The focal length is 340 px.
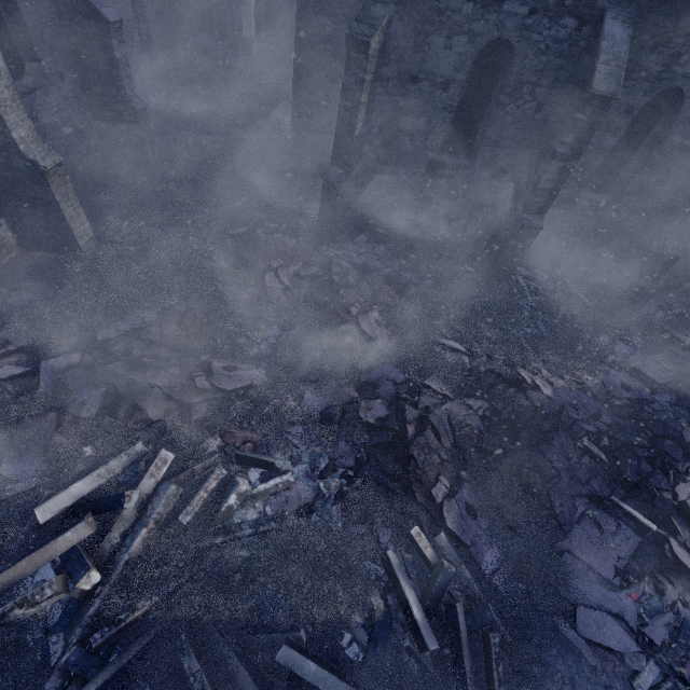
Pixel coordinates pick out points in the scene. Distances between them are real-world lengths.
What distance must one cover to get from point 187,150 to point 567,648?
16.6 metres

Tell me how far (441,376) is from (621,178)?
8.24m

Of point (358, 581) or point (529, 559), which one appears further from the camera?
point (529, 559)

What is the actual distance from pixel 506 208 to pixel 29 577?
12441 mm

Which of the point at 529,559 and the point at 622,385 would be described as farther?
the point at 622,385

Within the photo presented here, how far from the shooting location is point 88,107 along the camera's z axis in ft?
32.5

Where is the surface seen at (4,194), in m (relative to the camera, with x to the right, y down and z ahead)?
(-7.34, -3.25, 7.45)

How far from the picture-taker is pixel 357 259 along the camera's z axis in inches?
390

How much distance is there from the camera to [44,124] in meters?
8.52

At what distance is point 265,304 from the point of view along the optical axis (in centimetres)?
829

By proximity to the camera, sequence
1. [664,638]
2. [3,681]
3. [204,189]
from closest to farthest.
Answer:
[3,681] → [664,638] → [204,189]

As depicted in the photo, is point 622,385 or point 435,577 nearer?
point 435,577

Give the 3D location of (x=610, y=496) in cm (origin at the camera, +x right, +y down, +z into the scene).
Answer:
(476, 271, 618)

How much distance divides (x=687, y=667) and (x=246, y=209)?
529 inches

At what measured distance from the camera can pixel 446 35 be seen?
24.6 feet

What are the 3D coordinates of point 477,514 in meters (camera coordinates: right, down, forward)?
(2.14, 2.76, 5.60)

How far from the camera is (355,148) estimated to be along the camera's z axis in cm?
833

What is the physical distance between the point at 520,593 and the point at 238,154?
15.5 metres

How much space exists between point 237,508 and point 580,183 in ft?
38.3

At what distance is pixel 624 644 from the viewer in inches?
194

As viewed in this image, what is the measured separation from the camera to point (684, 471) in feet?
22.0

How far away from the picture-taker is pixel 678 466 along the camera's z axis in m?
6.60

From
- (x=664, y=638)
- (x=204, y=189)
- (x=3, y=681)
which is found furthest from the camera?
(x=204, y=189)
